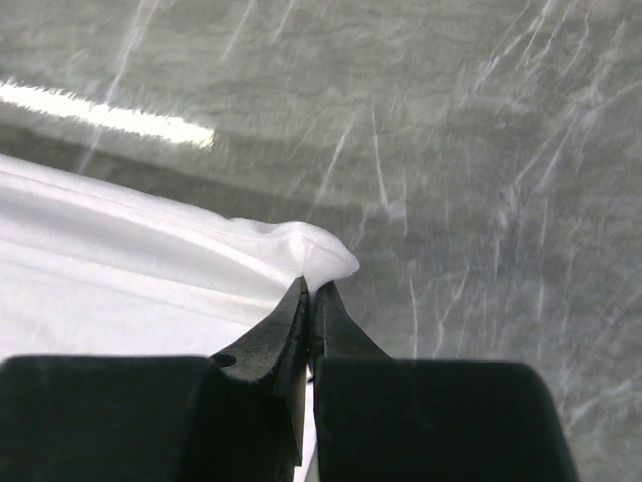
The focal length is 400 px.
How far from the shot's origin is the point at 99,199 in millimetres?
188

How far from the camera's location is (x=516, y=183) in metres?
0.208

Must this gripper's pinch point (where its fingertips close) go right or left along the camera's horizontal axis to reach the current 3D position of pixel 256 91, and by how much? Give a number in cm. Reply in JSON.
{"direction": "left", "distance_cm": 3.0}

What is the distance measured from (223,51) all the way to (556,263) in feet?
0.682

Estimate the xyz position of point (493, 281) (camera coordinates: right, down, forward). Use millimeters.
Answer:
(92, 24, 220)

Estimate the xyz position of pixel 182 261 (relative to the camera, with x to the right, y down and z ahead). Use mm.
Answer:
(-76, 12, 204)

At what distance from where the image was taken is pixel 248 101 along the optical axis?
0.635ft

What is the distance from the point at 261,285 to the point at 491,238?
12.7 centimetres

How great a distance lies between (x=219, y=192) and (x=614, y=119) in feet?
0.681

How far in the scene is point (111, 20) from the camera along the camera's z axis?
0.601 ft

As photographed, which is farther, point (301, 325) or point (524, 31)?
point (524, 31)

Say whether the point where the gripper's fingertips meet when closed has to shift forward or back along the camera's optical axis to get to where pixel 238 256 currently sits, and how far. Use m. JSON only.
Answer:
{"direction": "forward", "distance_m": 0.056}

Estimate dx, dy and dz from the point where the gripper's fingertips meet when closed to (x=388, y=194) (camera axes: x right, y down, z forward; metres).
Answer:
(0.037, -0.042, 0.058)

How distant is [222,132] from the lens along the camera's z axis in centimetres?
19.6

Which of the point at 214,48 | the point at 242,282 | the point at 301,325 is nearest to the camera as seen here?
the point at 301,325

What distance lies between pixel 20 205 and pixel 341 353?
191mm

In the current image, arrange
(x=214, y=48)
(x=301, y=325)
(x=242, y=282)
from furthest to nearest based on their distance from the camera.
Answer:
1. (x=242, y=282)
2. (x=214, y=48)
3. (x=301, y=325)

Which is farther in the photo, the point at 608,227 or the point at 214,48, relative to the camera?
the point at 608,227

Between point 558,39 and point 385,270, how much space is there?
0.470ft

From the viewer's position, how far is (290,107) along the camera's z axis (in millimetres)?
195

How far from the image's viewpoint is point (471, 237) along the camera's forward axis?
214mm

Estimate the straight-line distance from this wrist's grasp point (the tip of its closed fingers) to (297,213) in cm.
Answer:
6.7

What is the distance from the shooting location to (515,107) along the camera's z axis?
199 millimetres

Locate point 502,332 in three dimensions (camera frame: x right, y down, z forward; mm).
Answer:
(100, 54, 228)

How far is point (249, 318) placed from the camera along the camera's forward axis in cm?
22.0

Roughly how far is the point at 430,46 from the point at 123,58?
0.148m
